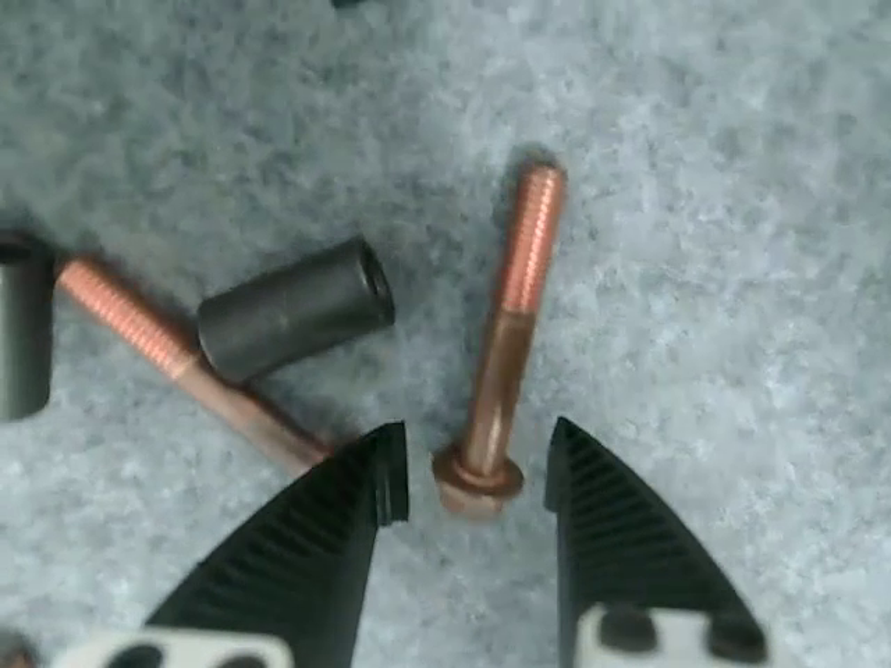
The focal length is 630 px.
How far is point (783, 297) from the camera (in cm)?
13.4
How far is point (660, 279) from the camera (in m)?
0.13
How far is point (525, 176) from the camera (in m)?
0.12
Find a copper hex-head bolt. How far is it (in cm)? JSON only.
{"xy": [478, 479], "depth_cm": 13.5}
